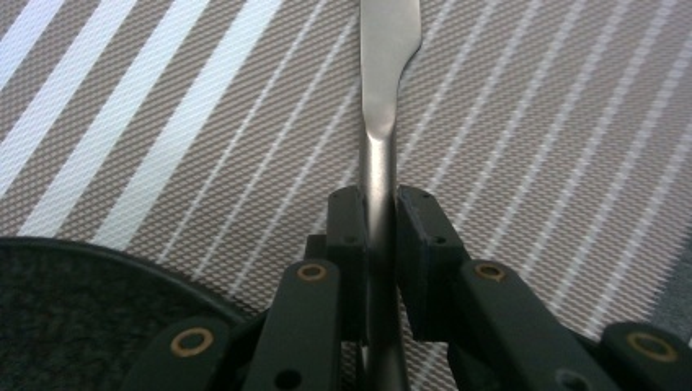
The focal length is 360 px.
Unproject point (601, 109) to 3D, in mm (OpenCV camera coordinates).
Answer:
(85, -28, 116)

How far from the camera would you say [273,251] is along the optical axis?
113 mm

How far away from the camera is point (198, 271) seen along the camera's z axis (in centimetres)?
11.3

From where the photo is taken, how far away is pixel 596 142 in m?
0.115

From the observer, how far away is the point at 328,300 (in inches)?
2.43

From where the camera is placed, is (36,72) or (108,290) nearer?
(108,290)

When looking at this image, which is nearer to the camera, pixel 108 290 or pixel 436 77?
pixel 108 290

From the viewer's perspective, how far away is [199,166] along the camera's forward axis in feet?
0.382

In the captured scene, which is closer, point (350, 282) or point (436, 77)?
point (350, 282)

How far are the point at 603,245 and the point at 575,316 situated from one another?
0.024 metres

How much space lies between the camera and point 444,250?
2.84 inches

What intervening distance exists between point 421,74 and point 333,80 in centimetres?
3.0

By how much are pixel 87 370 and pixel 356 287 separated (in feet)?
0.268

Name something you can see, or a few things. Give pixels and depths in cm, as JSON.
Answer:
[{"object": "striped placemat", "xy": [203, 123], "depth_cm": 11.8}, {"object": "silver table knife", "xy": [387, 98], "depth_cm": 9.7}]

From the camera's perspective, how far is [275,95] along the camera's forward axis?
0.389 ft

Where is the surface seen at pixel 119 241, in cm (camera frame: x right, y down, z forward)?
(-7.3, 1.5, 11.4)

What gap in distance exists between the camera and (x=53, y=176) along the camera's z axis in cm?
11.7

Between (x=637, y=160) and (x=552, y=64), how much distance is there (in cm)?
4.2
